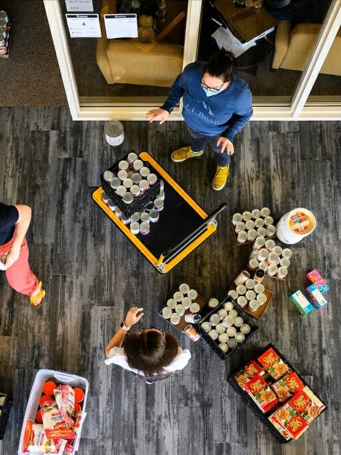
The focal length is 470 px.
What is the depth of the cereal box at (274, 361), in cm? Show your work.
Opposite edges: (262, 352), (283, 375)
Physical size ≈ 24.7 cm
Size in pixels = √((283 − 262)² + (375 − 352)²) = 31 px
Distance from the camera = focal length × physical size / size in pixels = 470 × 24.7 / 31 = 374.5 cm
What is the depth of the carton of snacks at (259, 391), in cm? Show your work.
Opposite edges: (251, 379), (272, 409)
Physical size ≈ 28.7 cm
Size in pixels = √((272 − 251)² + (409 − 379)²) = 37 px
Distance from the camera = focal length × physical size / size in pixels = 470 × 28.7 / 37 = 364.6 cm
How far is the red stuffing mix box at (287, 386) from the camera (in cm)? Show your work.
Opposite edges: (275, 393), (299, 376)
Physical size ≈ 23.5 cm
Size in pixels = √((299 − 275)² + (393 − 376)²) = 29 px
Distance from the camera = focal length × physical size / size in pixels = 470 × 23.5 / 29 = 380.9 cm
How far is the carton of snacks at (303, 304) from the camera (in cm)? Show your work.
Opposite edges: (293, 293), (309, 313)
Physical size ≈ 22.4 cm
Size in pixels = √((309 − 293)² + (313 − 293)²) = 26 px
Distance from the camera = focal length × physical size / size in pixels = 470 × 22.4 / 26 = 404.9 cm
